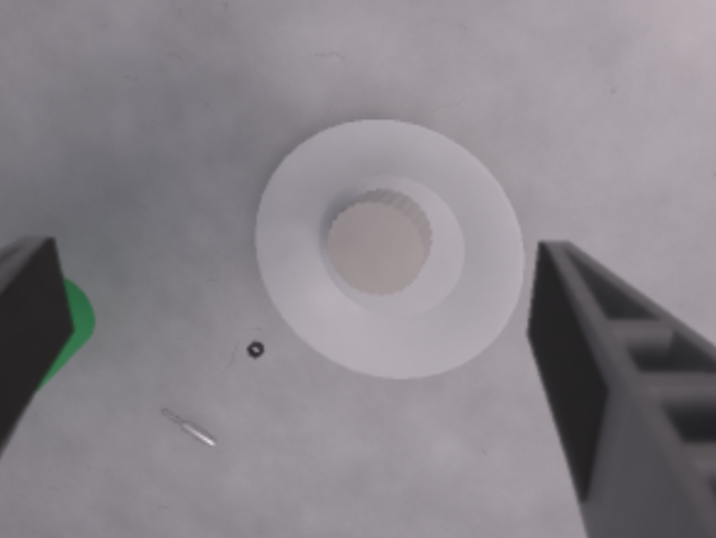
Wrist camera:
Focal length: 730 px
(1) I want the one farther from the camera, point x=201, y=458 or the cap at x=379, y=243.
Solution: point x=201, y=458
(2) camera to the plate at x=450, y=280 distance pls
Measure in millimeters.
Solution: 417
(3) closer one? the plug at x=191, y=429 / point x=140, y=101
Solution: point x=140, y=101
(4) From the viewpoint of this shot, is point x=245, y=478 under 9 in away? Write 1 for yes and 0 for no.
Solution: 0
